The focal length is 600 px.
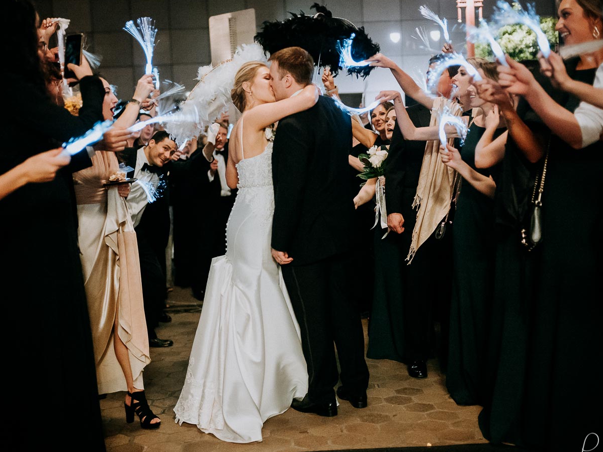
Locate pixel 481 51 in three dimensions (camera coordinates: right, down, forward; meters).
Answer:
(3.35, -3.25, 11.14)

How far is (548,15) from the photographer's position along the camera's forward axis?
14.7 meters

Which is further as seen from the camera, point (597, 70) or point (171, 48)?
point (171, 48)

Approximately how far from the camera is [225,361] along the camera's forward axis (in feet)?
11.4

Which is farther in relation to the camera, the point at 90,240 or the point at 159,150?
the point at 159,150

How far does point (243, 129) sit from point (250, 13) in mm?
3700

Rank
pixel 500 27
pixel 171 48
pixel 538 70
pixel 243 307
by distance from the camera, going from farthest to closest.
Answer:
pixel 171 48 > pixel 243 307 > pixel 538 70 > pixel 500 27

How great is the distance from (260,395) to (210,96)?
2.05m

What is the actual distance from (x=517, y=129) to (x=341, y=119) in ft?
3.98

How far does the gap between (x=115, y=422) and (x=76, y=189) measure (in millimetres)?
1441

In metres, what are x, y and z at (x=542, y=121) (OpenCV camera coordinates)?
(1.09, -0.47, 2.71)

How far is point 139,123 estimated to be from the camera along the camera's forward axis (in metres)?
2.44

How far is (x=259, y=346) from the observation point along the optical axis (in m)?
3.49

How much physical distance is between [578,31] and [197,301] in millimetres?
5591

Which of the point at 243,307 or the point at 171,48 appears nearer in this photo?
the point at 243,307

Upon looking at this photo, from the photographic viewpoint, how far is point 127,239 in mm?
3516

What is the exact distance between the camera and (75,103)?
3423mm

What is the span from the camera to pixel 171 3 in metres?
14.2

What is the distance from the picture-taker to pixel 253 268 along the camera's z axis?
3578 millimetres

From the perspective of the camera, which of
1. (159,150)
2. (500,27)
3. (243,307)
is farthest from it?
(159,150)

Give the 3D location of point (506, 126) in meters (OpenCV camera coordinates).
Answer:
(1.02, -0.50, 2.98)

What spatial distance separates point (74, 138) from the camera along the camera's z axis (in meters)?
2.25

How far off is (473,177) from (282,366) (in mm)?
1597
